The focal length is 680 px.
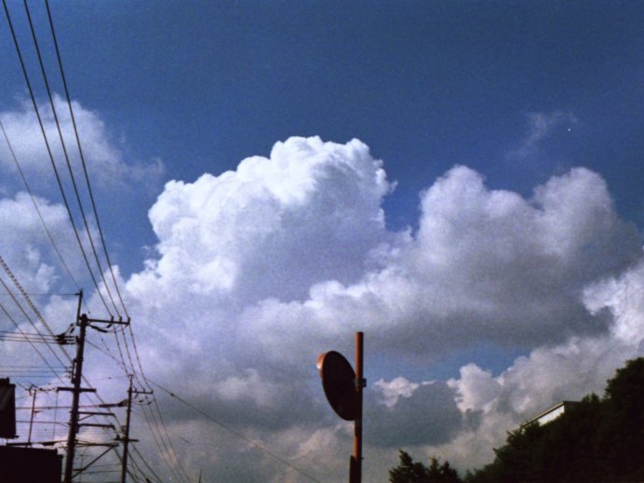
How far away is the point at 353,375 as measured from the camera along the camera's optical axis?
7.38 meters

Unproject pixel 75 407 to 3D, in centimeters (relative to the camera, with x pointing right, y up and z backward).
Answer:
(-1240, -835, -3371)

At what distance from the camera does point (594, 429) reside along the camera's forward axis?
5452 cm

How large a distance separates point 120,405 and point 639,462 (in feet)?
131

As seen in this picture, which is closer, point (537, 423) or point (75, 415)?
point (75, 415)

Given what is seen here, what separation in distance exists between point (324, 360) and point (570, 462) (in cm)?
5394

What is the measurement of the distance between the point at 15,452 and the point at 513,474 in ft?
154

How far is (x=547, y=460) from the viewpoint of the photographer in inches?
2178

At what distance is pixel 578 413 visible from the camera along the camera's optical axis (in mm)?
56229

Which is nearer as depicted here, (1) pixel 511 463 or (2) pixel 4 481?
(2) pixel 4 481

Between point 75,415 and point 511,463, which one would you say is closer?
point 75,415

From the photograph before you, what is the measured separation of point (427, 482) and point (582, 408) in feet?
48.1

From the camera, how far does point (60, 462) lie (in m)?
26.4

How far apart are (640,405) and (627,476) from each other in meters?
5.25

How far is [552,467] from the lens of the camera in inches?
2165

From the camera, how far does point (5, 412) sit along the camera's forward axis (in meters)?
23.6

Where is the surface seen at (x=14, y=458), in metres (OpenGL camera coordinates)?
(-10.84, -7.65, -23.55)

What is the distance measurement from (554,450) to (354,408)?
5399 cm

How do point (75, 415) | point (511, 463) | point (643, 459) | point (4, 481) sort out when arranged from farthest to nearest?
point (511, 463) → point (643, 459) → point (75, 415) → point (4, 481)

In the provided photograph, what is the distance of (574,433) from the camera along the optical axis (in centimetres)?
5521

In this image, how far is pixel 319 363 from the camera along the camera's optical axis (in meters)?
7.01

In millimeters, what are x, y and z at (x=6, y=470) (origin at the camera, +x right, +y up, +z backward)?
(-10840, -7884, -22983)

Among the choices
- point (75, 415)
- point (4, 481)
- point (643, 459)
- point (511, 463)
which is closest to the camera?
point (4, 481)
